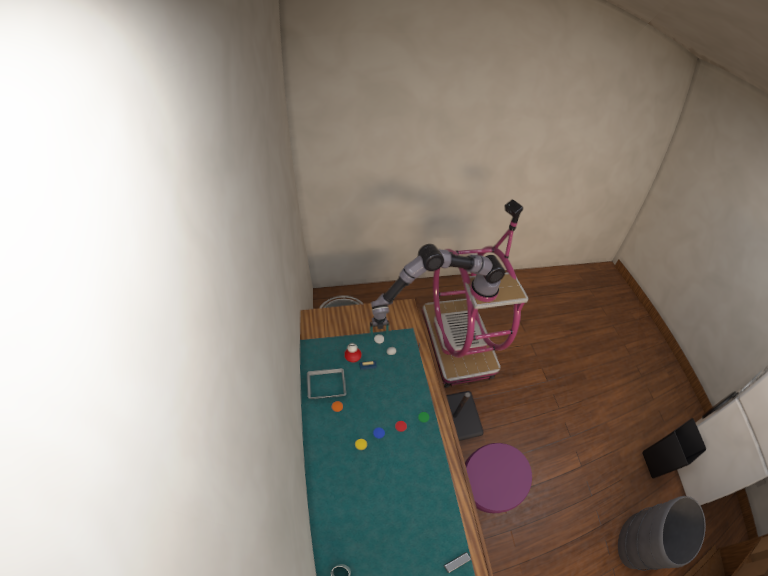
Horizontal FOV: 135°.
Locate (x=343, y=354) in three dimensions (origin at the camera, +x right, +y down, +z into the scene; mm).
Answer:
(-241, 396, 1900)

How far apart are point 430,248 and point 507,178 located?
1.594m

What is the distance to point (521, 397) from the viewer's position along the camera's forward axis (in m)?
2.488

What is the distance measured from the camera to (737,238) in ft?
5.884

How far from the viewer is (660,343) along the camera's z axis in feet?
9.288

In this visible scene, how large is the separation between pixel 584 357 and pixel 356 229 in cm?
253.5

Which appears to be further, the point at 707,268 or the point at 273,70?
the point at 707,268

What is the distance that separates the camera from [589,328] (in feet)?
9.824

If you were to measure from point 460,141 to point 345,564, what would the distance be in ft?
9.277

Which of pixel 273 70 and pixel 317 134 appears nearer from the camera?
pixel 273 70

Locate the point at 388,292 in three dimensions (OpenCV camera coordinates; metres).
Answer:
(0.023, 0.023, 1.685)

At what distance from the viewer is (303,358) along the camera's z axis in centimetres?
186.8

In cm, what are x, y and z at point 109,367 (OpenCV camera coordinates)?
(-32.4, 9.4, 27.9)

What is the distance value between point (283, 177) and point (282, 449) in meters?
1.468

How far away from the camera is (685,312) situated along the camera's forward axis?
8.445 feet

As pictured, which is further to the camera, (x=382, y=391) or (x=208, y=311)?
(x=382, y=391)

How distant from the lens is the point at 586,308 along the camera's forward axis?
3188mm

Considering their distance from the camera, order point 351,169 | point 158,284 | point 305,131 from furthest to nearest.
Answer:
point 351,169, point 305,131, point 158,284

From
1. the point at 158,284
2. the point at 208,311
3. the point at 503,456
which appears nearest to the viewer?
the point at 158,284

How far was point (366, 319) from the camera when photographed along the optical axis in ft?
6.889

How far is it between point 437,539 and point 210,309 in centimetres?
140.7

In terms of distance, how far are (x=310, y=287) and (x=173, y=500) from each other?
274.4 centimetres

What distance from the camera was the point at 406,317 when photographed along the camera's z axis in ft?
6.959
